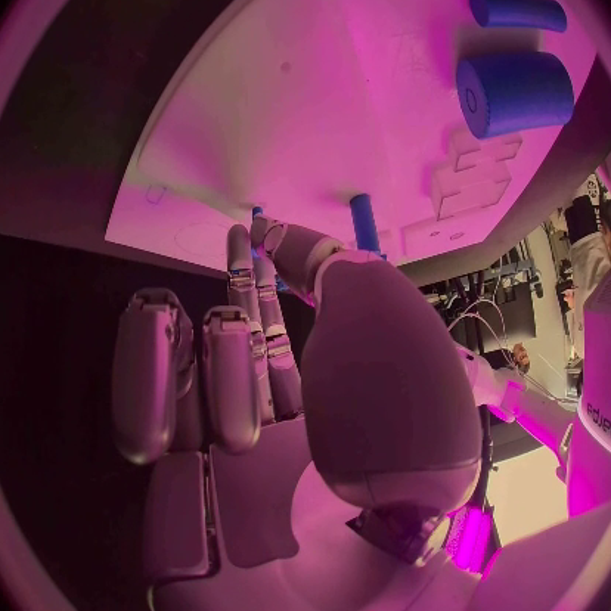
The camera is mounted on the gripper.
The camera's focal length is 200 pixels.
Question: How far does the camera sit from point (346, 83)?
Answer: 68 millimetres.

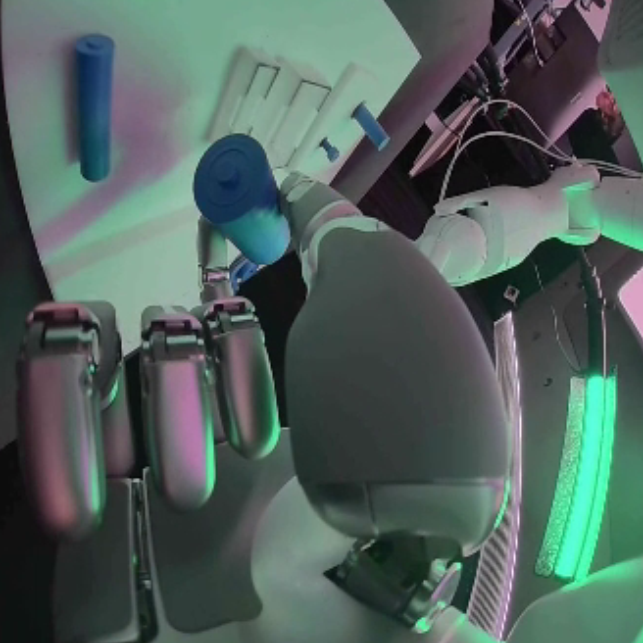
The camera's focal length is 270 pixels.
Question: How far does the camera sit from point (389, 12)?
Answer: 150 millimetres.

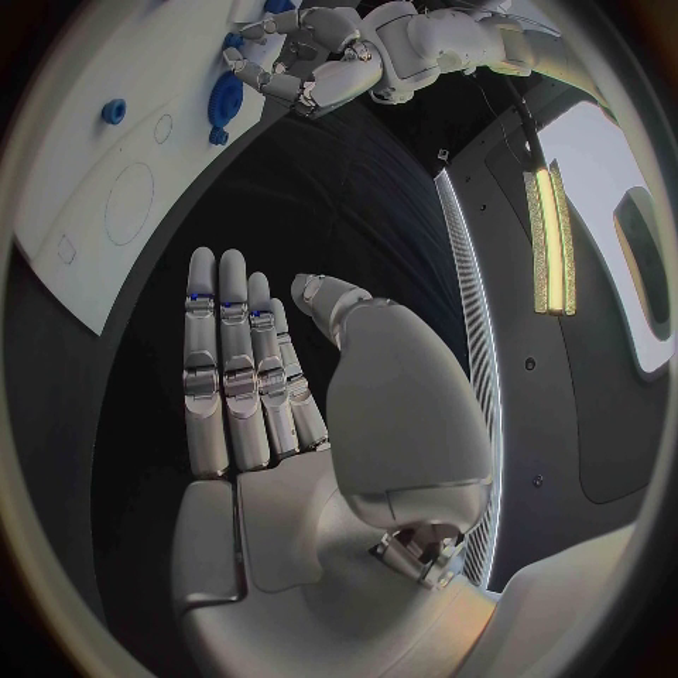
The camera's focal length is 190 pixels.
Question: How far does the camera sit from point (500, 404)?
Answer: 1192 millimetres.

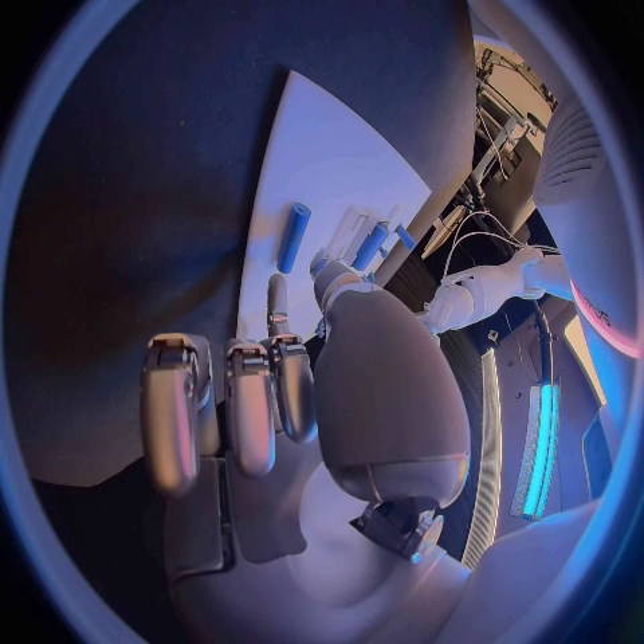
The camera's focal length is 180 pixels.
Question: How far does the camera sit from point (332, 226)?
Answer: 174 millimetres.

